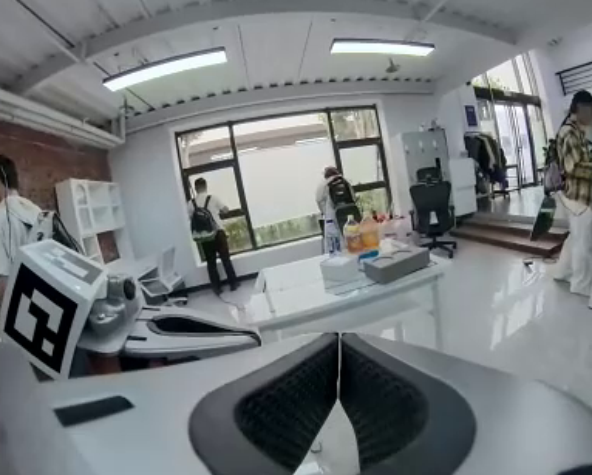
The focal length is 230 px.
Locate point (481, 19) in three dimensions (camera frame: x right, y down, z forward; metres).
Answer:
(2.089, -2.645, 1.525)

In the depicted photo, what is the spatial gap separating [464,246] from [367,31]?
10.693ft

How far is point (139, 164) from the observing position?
3.48m

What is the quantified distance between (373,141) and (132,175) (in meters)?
4.26

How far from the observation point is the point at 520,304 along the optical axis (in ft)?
4.44

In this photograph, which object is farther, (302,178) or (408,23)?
(302,178)

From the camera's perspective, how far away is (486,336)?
4.031 ft

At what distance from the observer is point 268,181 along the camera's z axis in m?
3.98

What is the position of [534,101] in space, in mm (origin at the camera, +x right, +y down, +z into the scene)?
(5573, -3280, 3212)

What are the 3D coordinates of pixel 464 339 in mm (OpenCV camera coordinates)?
(1139, 749, 1296)

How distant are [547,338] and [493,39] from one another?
11.007 ft

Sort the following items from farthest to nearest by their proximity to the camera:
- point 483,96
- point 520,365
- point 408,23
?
point 483,96, point 408,23, point 520,365

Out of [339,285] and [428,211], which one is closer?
[339,285]

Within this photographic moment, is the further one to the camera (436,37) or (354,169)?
(354,169)

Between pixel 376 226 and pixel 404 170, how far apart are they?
2.78 m

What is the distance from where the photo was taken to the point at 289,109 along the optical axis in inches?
146.14

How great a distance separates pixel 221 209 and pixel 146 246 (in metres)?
1.49

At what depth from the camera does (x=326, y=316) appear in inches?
32.09

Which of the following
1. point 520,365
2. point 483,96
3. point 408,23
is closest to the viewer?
point 520,365

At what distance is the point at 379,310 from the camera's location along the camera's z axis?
3.335 feet

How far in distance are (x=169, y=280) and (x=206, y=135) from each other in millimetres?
2390

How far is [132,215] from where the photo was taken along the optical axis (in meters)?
3.55

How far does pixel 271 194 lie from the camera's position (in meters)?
4.02
